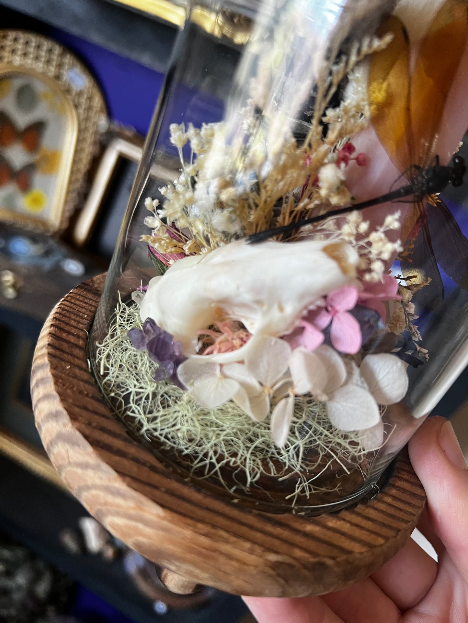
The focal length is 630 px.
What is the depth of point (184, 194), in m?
0.166
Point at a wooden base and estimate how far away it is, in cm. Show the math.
Location: (187, 509)
Edges: (31, 391), (362, 577)
Size in the image = √((362 − 31)² + (577 − 391)²) = 380 px
Physical size ≈ 9.9 cm
Distance = focal length × physical size ÷ size in the image = 630 × 9.9 ÷ 380 = 16.4 cm
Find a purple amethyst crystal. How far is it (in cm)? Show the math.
Location: (159, 349)
Edges: (143, 323), (181, 386)
Size in the image = √((181 − 143)² + (386 − 323)²) = 74 px
Physical size ≈ 2.0 cm
Distance = focal length × physical size ÷ size in the image = 630 × 2.0 ÷ 74 = 17.0 cm
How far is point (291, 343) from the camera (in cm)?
15.7
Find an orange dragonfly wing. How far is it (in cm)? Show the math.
Location: (391, 94)
Edges: (389, 18), (401, 171)
Size in the image = √((401 − 389)² + (171 − 18)²) = 153 px
Physical size ≈ 3.8 cm
Distance = focal length × physical size ÷ size in the image = 630 × 3.8 ÷ 153 = 15.6 cm
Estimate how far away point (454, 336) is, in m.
0.192
